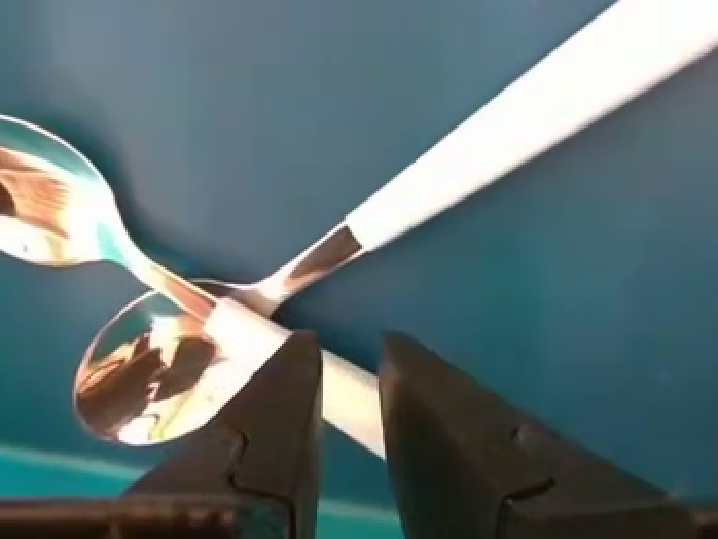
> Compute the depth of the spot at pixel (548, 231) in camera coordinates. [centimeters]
around 12.6 cm
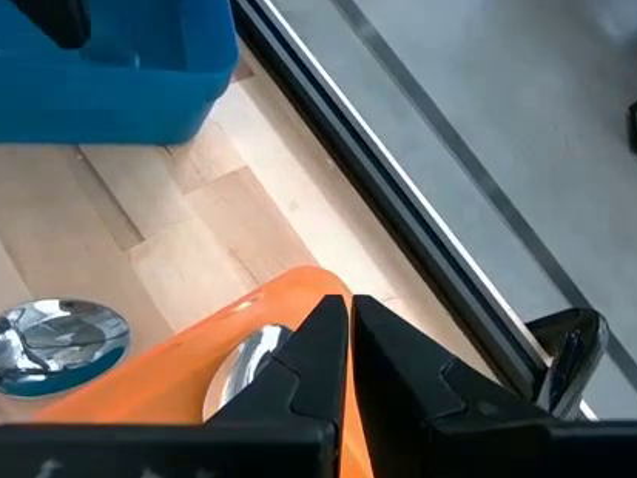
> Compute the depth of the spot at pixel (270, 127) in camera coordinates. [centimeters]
around 31.0 cm
